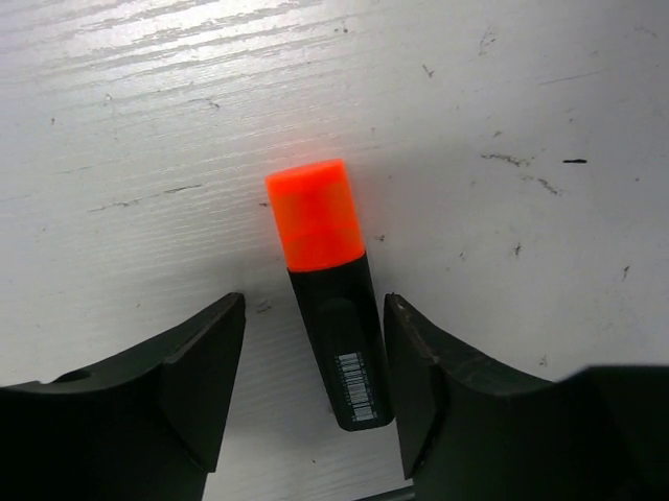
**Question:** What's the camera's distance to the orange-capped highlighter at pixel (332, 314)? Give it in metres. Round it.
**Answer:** 0.14 metres

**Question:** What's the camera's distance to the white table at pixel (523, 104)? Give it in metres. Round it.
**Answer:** 0.14 metres

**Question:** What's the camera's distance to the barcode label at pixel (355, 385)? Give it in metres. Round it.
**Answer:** 0.15 metres

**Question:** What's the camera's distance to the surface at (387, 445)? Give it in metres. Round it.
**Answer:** 0.18 metres

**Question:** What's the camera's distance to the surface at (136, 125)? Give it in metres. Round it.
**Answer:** 0.13 metres

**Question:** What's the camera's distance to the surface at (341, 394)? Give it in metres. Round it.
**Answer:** 0.15 metres

